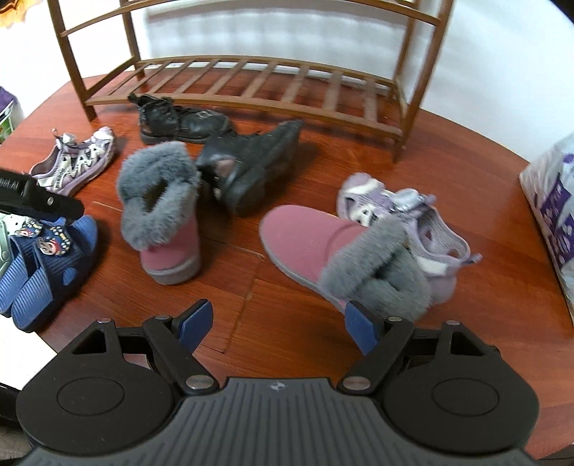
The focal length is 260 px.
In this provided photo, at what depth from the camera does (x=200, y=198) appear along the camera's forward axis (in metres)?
0.354

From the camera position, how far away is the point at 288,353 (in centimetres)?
25.4

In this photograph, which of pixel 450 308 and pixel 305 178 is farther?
pixel 305 178

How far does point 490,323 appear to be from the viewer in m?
0.264

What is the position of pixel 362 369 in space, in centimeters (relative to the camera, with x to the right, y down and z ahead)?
(2.1, 3.4, 6.1)

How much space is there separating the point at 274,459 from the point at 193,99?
490 mm

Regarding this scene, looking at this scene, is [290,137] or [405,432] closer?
[405,432]

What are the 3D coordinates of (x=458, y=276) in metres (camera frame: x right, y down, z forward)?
(0.243, 0.050, 0.301)

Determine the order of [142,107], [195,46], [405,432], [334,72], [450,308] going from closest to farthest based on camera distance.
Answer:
[405,432]
[450,308]
[142,107]
[334,72]
[195,46]

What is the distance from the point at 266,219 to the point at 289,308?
104 mm

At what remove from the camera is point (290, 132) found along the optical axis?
0.321m

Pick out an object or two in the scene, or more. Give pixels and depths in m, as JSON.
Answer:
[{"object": "lilac sneaker", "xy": [405, 208], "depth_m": 0.253}]

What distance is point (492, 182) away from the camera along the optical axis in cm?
40.7

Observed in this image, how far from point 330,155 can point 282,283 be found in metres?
0.231

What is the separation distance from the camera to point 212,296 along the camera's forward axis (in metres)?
0.283

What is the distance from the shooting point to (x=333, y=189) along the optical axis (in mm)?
369

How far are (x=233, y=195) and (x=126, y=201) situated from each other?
12.4 centimetres

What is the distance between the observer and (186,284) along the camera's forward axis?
289mm
